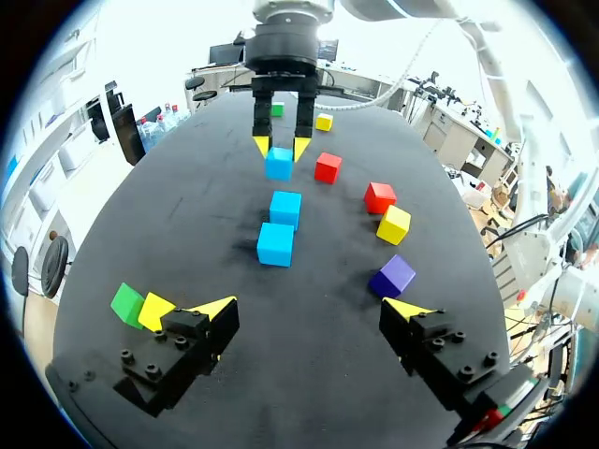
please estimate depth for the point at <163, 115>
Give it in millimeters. Approx. 1244mm
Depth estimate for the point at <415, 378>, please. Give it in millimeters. Approx. 127mm
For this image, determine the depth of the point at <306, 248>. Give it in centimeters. Approx. 20.9cm
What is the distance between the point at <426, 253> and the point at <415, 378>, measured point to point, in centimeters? Approx. 15.5cm
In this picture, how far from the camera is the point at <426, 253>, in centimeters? Approx. 22.2cm
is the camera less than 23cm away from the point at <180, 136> No
